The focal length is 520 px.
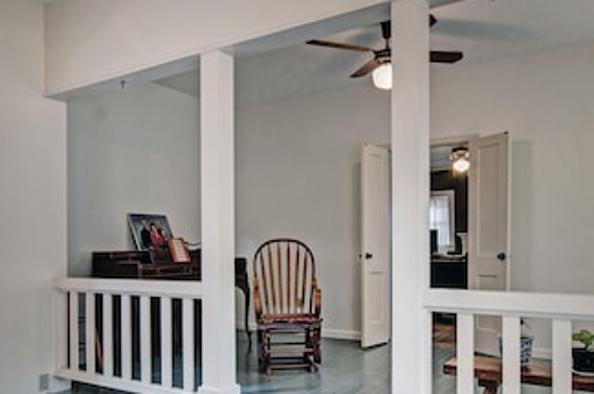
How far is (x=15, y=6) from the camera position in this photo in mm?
3605

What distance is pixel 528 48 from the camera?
456 centimetres

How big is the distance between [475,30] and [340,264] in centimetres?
260

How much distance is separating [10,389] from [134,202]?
78.9 inches

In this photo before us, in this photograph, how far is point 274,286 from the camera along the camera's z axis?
4.83m

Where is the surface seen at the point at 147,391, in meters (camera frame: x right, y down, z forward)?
(-0.89, 1.17, 3.05)

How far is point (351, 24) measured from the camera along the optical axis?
264 centimetres

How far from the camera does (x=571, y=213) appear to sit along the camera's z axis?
4414 millimetres

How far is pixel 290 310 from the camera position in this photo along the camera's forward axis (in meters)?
4.80

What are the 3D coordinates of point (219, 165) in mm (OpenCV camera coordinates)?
(-426, -159, 2912)

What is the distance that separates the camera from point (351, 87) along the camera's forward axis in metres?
5.56

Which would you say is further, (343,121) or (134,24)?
(343,121)

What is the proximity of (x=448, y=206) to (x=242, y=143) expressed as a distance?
5271 mm

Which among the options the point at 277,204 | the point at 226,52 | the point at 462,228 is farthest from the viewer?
the point at 462,228

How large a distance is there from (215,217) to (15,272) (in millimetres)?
1538

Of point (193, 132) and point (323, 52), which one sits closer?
point (323, 52)

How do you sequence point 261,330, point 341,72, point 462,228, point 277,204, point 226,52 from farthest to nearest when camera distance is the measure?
point 462,228, point 277,204, point 341,72, point 261,330, point 226,52

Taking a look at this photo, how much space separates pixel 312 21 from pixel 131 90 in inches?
112

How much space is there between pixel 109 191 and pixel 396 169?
10.2ft

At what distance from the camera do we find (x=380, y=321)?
5.17 meters

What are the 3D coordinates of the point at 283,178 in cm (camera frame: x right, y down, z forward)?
(-15, -18, 597)

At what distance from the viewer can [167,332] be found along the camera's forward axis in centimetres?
295

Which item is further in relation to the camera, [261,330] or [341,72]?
[341,72]
